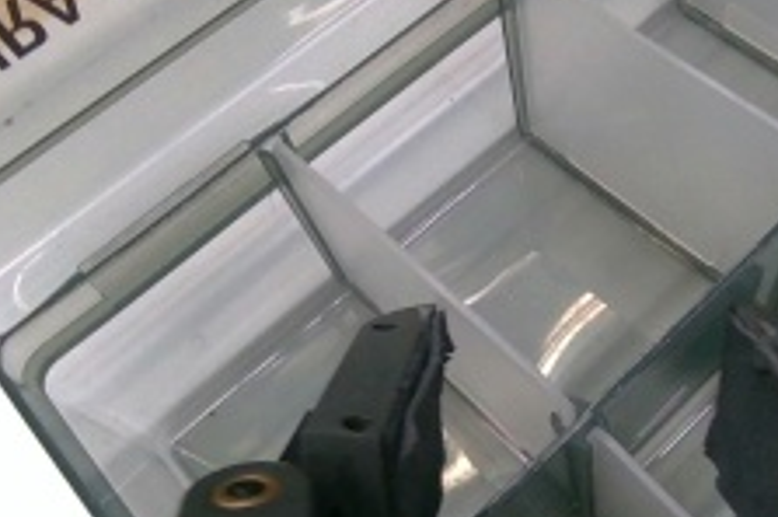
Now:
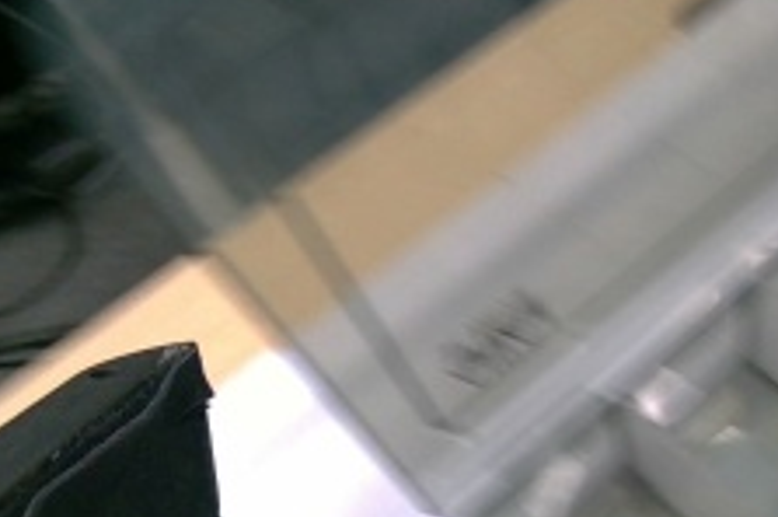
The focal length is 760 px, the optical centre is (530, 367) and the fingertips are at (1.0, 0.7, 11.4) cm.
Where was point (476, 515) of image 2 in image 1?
[9, 325]
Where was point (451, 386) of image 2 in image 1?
out of view
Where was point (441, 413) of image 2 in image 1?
out of view
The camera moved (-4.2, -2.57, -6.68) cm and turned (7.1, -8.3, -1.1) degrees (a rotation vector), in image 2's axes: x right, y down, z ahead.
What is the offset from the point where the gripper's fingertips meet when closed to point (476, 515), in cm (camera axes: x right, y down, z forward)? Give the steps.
In image 1: (9, 325)
Lens distortion: small
Without the rotation = (9, 325) rotated by (-7.1, 8.3, 1.1) degrees = (157, 411)
Shift in x = 157 - 476 = -319 px
Pixels from centre = 157 - 530 = -373 px
Depth = (focal length · move right - pixels from centre · move ahead) / shift = (760 · (-4.2) - (-373) · (-6.68)) / (-319) = (-3192 - 2491.64) / (-319) = -5683.64 / (-319) = 17.8 cm
Right of the camera = (x - centre x) · depth / focal length = (476 - 530) · 17.8 / 760 = -1.3 cm
Down from the camera = (y - centre y) · depth / focal length = (515 - 367) · 17.8 / 760 = 3.5 cm
From the fingertips = (right, down, depth) - fingertips = (-1.3, 3.5, 17.8) - (1.0, 0.7, 11.4) = (-2.3, 2.8, 6.4) cm
If I closed now, would that point be between the fingertips? no
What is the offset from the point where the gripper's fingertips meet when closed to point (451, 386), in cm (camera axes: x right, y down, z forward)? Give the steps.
In image 1: out of view, so can't triangulate
Depth ≈ 16.4 cm
Right of the camera = (x - centre x) · depth / focal length = (451 - 530) · 16.4 / 760 = -1.7 cm
Down from the camera = (y - centre y) · depth / focal length = (386 - 367) · 16.4 / 760 = 0.4 cm
From the fingertips = (right, down, depth) - fingertips = (-1.7, 0.4, 16.4) - (1.0, 0.7, 11.4) = (-2.7, -0.3, 5.0) cm
If I closed now, would that point be between the fingertips? no
